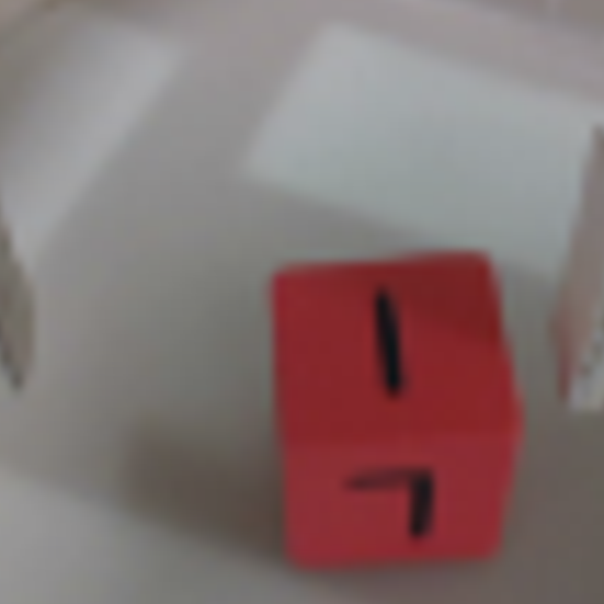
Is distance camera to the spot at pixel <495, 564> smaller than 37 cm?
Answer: yes
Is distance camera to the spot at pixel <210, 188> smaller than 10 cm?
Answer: no
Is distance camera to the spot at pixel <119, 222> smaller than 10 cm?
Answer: no
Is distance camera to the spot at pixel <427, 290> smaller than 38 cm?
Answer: yes
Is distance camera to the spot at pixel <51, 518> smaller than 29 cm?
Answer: yes
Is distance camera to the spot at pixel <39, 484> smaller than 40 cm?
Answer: yes
